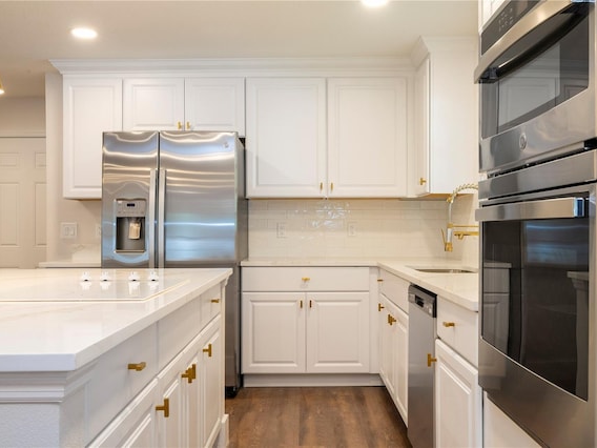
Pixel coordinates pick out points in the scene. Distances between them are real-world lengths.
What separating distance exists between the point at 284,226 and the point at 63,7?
6.83ft

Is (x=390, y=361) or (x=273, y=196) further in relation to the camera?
(x=273, y=196)

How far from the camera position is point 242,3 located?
264 cm

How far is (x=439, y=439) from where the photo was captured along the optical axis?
1867mm

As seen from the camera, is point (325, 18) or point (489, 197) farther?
point (325, 18)

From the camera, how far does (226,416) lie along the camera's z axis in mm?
2407

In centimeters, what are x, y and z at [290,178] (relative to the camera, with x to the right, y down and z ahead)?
(-6, -34, 351)

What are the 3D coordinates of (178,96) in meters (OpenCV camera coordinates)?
(-0.89, -0.95, 3.52)

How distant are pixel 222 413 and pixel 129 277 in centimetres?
91

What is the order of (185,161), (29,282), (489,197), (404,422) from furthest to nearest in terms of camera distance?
(185,161), (404,422), (29,282), (489,197)

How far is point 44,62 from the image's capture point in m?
3.56

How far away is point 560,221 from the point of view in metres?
0.97

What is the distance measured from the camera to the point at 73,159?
11.7 ft

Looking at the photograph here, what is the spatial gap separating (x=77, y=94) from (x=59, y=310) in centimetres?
289

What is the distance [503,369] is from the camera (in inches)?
48.9

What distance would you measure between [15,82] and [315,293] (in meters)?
3.11

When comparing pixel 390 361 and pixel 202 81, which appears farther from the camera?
pixel 202 81

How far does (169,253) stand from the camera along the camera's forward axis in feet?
10.2

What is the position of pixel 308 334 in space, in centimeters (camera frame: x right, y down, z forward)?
(7, 77, 329)

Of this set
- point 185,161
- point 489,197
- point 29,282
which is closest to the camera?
point 489,197

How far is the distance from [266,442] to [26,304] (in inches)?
64.5

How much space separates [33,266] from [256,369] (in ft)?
8.73

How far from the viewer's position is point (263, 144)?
351cm
